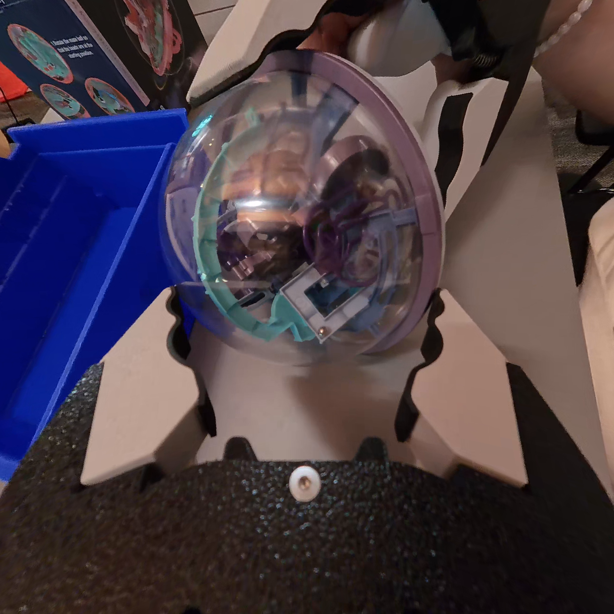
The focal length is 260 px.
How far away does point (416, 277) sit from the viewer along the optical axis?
0.369 ft

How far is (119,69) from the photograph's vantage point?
28.4 cm

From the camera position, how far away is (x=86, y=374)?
7.7 centimetres

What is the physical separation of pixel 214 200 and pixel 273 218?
1.01 inches

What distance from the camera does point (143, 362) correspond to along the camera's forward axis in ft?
0.268

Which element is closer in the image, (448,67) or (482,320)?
(448,67)

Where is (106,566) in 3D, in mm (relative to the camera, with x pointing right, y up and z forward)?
(-31, -41, 40)

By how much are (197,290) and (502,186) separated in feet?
0.896

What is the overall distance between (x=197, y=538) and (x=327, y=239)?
92 mm

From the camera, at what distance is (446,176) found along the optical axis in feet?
0.501

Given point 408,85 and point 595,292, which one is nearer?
point 595,292

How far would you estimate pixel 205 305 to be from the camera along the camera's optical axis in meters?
0.116

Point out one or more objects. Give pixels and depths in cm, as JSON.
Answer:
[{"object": "maze ball", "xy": [299, 216], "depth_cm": 10.0}, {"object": "dark printed box", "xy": [83, 59], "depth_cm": 28.2}, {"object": "small steel ball", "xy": [321, 330], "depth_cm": 10.9}, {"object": "blue plastic bin", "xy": [83, 232], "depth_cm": 31.6}]

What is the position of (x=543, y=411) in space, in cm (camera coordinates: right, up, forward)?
(6.2, -2.8, 6.8)

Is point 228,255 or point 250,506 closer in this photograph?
point 250,506

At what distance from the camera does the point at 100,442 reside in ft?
0.198

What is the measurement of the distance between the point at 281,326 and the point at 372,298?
4.1 centimetres

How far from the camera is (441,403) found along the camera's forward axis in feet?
0.230
